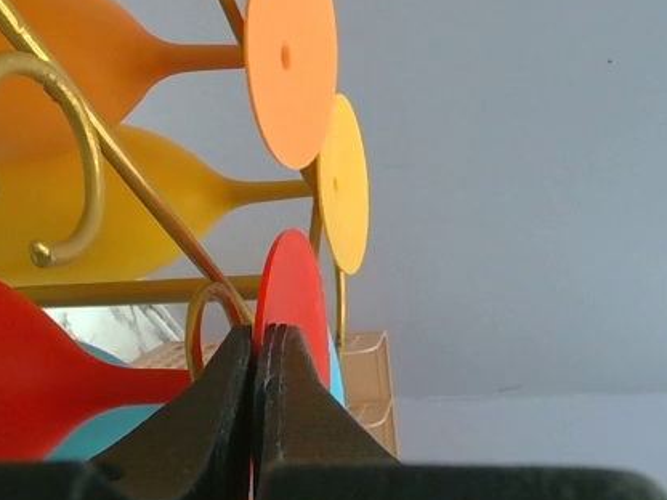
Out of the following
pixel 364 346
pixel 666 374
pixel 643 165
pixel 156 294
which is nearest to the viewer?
pixel 156 294

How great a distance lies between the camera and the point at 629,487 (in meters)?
0.034

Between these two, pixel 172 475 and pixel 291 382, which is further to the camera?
pixel 291 382

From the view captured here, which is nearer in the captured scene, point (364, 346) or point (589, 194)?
point (589, 194)

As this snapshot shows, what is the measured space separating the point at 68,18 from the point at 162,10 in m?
0.293

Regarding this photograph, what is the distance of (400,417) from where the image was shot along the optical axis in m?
1.052

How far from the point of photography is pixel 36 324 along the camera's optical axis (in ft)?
0.565

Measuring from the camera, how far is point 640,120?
556 millimetres

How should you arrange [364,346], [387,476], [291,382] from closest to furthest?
[387,476] < [291,382] < [364,346]

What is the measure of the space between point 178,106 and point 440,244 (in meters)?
0.299

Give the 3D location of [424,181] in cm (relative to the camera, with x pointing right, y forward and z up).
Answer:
(8.1, 63.9, 6.2)

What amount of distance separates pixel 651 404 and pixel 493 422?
0.217 meters

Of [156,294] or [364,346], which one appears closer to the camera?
[156,294]

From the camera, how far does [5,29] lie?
0.355ft

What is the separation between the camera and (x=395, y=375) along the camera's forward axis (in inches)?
39.44

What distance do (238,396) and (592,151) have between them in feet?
1.796

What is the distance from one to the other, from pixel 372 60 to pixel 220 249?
32.0cm

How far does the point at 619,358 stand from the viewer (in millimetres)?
903

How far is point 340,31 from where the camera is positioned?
514 millimetres

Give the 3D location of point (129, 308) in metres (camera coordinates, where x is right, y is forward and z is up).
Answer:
(-0.232, 0.775, -0.066)

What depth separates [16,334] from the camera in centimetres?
16.7

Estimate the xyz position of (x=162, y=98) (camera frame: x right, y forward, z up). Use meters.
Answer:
(-0.145, 0.581, 0.128)

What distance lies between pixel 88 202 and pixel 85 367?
64mm
